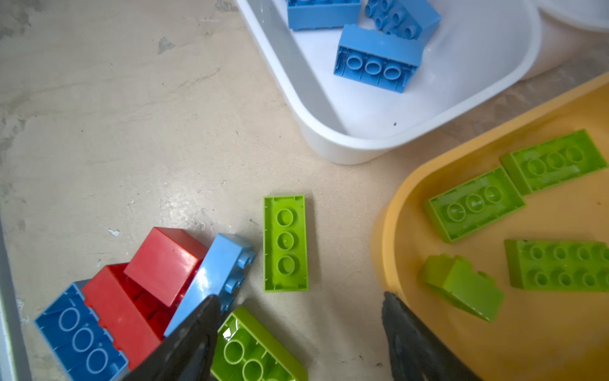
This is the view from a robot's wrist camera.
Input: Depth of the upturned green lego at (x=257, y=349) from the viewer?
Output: 13.9 cm.
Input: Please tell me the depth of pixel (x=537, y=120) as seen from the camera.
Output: 12.1 cm.
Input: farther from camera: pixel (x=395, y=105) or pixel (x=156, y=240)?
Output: Pixel (x=395, y=105).
